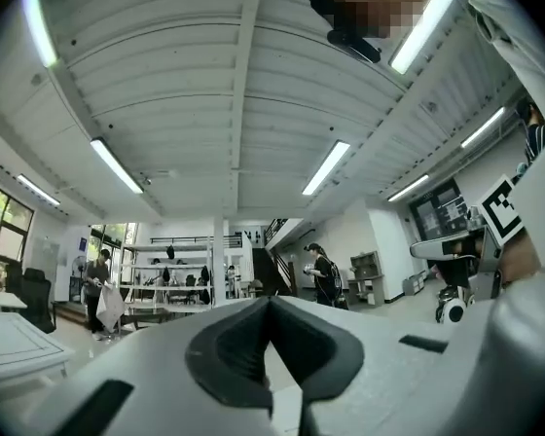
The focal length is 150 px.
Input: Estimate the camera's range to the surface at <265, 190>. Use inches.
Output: Roughly 123.6 in.
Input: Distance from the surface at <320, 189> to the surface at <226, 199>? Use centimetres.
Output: 219.2 cm
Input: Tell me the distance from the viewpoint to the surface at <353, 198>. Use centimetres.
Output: Somewhere near 393.0 cm.
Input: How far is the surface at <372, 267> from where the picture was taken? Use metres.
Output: Looks like 3.180 m.
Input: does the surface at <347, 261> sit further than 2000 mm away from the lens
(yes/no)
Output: yes
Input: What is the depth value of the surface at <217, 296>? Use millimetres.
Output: 2711 mm or so.
